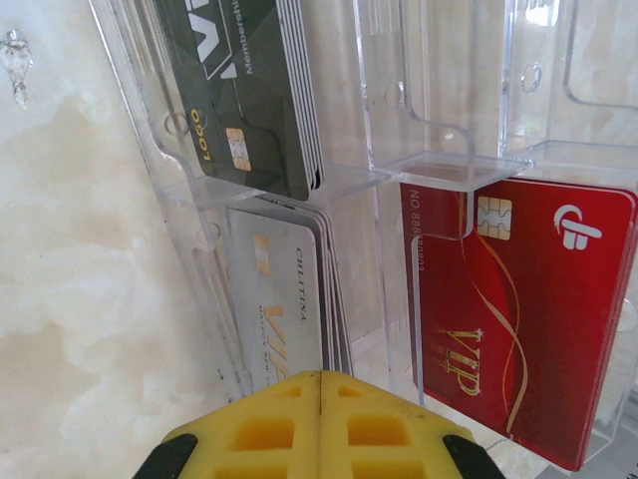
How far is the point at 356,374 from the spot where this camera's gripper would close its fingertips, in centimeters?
11.4

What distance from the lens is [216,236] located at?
138 millimetres

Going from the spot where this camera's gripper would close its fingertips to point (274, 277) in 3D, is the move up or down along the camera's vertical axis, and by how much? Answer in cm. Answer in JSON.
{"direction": "up", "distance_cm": 2.7}

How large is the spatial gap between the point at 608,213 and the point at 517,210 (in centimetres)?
1.8

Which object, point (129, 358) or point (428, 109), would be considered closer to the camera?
point (129, 358)

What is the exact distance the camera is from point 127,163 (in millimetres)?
116

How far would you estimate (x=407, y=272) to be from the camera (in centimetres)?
12.4

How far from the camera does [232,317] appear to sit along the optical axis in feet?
0.498

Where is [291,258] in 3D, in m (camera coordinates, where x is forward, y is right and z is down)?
(0.094, -0.007, 0.004)

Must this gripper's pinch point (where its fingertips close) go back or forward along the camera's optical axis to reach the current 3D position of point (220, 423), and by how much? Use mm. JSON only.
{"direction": "back", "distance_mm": 25}

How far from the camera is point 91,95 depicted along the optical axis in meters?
0.106

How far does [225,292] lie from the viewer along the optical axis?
147 mm

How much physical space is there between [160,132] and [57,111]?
1.04 inches

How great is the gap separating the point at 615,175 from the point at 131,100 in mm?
315

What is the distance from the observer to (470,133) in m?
0.187

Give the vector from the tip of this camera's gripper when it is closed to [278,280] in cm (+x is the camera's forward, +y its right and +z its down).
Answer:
(0.6, -1.1, -2.6)

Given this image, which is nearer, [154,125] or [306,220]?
[306,220]

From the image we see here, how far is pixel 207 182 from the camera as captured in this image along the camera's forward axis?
0.414 feet

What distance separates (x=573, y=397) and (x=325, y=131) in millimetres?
115

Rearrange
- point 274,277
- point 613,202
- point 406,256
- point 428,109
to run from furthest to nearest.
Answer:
point 428,109 > point 406,256 > point 274,277 > point 613,202

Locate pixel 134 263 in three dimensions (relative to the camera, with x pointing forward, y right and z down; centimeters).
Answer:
(12.6, -6.0, 0.7)

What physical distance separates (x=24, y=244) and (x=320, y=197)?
86 mm

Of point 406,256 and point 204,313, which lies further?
point 204,313

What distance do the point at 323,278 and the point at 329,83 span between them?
3.34 inches

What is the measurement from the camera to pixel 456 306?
11.7cm

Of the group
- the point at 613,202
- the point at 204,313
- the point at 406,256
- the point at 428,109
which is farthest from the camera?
the point at 428,109

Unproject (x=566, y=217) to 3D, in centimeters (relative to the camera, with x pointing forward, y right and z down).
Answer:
(8.5, 5.4, -0.6)
